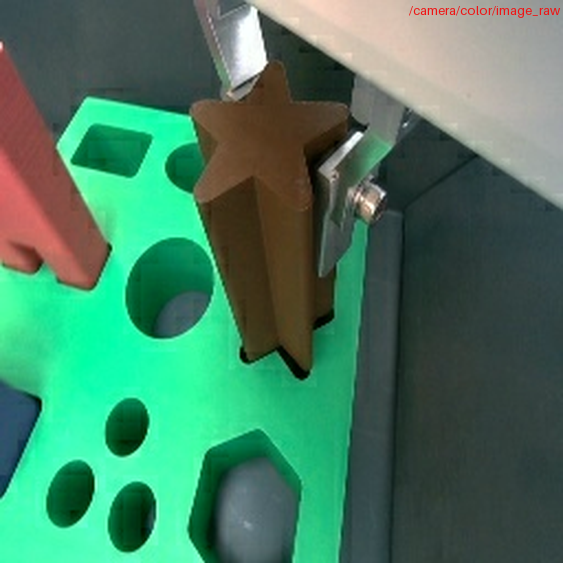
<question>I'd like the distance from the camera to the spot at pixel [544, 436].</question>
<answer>155 mm</answer>
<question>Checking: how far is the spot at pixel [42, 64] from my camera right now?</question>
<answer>298 mm</answer>
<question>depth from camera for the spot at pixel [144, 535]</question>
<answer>187 mm</answer>
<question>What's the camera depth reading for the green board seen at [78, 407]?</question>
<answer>176 mm</answer>
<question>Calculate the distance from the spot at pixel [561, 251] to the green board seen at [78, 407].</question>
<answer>260 mm</answer>
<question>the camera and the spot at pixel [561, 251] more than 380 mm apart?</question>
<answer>no</answer>
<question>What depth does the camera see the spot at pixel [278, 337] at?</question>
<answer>176 mm</answer>
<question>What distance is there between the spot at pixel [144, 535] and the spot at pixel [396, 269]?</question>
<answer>216 mm</answer>
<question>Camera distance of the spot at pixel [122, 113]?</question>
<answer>268 mm</answer>
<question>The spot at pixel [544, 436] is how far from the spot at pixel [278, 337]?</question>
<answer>127 mm</answer>
